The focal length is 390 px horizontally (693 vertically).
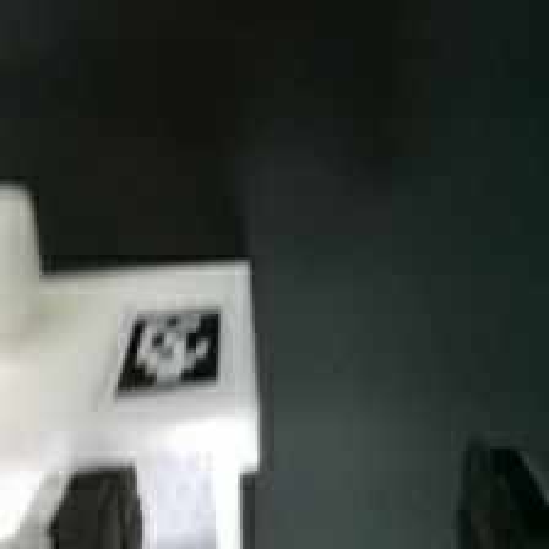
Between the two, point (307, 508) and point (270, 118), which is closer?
point (270, 118)

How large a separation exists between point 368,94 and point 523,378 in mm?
80

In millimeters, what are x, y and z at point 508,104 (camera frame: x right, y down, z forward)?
(66, -27, 112)

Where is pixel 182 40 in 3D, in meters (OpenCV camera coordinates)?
(-0.024, -0.033, 0.098)

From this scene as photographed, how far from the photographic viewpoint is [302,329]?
11.9cm

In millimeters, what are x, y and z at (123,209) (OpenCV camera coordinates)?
(-42, -9, 105)

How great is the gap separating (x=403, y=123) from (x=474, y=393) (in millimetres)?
60

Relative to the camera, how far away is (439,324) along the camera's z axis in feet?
0.407

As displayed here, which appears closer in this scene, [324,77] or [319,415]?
[324,77]

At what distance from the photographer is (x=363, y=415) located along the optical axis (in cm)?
12.8

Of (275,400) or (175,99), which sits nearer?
(175,99)

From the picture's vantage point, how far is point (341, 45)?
0.103 metres

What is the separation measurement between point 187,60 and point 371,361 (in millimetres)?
75

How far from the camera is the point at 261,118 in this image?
0.343 feet

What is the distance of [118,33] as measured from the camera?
96 mm

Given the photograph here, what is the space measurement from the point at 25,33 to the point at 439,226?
115 mm

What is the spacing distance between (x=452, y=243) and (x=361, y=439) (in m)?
0.046

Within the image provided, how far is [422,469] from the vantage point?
135mm

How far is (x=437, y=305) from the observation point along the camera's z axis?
0.123m

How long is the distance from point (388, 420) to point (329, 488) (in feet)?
0.079

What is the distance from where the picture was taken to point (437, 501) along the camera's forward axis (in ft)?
0.456
